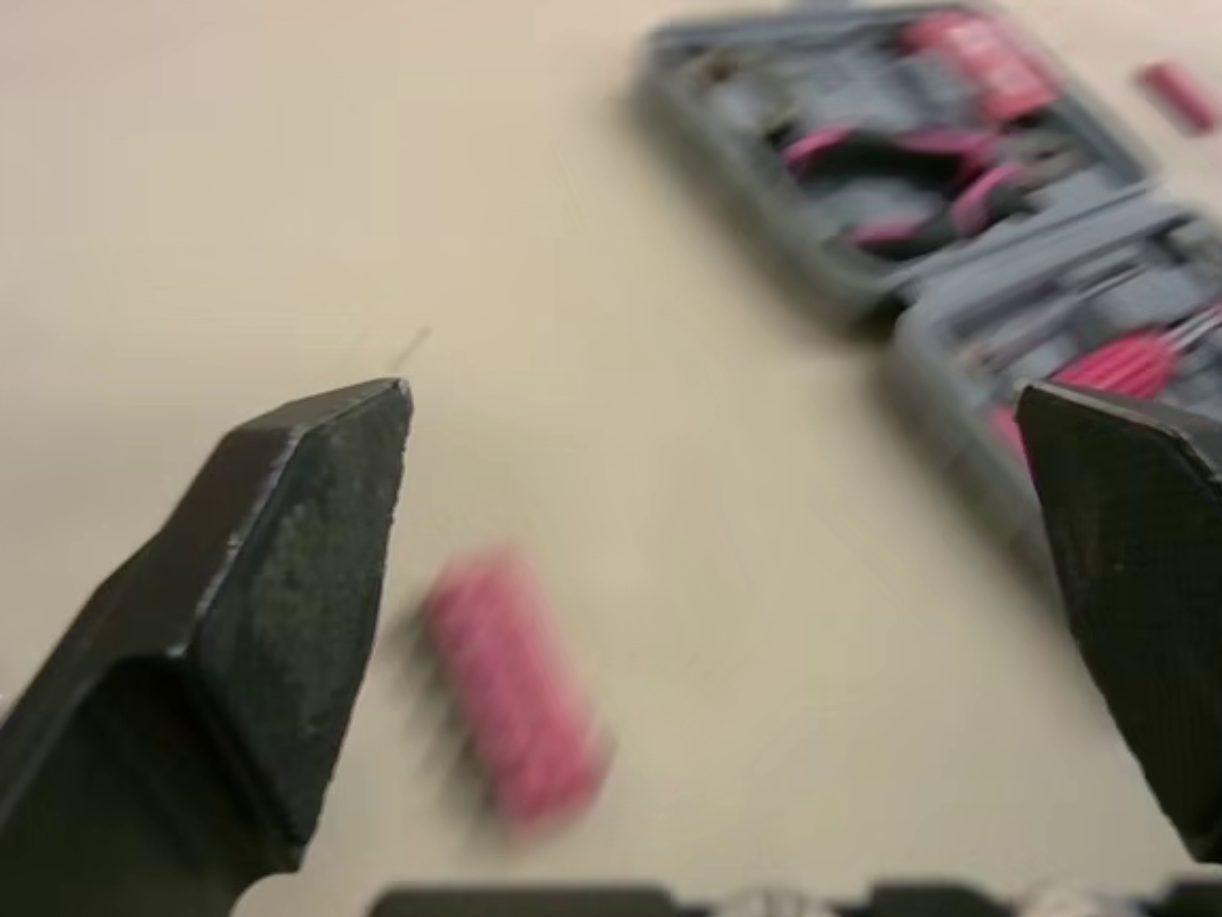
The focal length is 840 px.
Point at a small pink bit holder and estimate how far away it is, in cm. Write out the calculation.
Pixel: (512, 697)
Edge pixels: (463, 564), (566, 817)
Size in the image = sqrt((566 - 463)^2 + (817 - 564)^2) = 273 px
True size ≈ 5.8 cm
Depth = focal length * true size / size in the image = 840 * 5.8 / 273 = 17.8 cm
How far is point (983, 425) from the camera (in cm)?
22.4
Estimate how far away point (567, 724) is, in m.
0.169
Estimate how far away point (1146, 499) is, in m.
0.073
